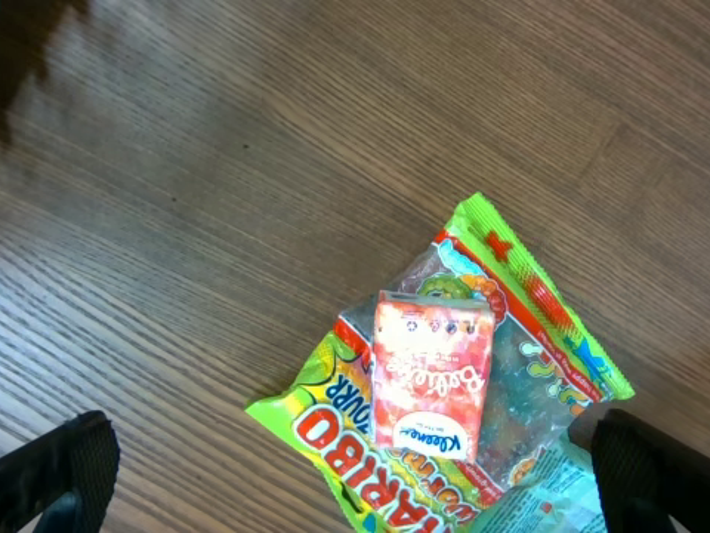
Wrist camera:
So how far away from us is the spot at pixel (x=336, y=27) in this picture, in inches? 9.4 in
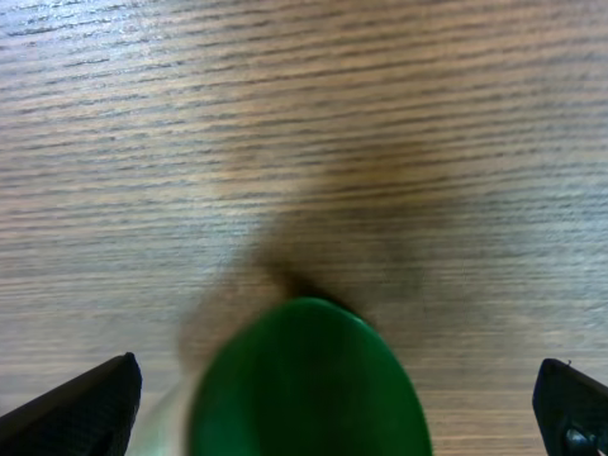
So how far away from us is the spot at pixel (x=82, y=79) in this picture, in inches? 4.0 in
